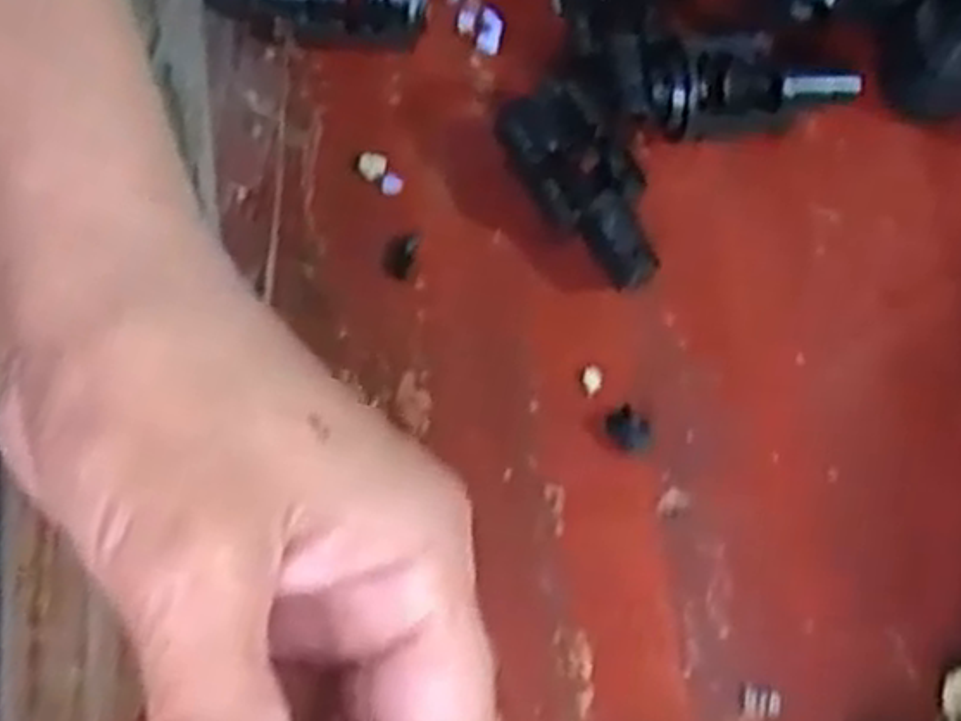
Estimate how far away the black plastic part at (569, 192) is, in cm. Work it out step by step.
Endpoints: (528, 91), (654, 272)
Real size ≈ 5.4 cm
Apparent size = √((654 - 528)² + (272 - 91)²) = 221 px
Focal length ≈ 1300 px
Depth = focal length · real size / apparent size = 1300 · 5.4 / 221 = 31.8 cm
